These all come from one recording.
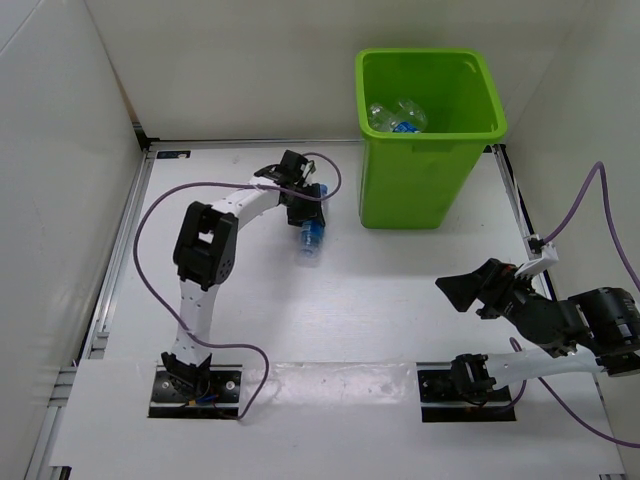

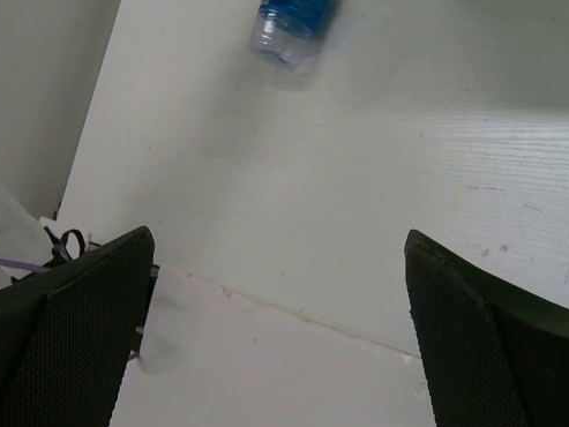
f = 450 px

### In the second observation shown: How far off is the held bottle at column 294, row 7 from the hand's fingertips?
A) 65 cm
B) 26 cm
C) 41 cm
C

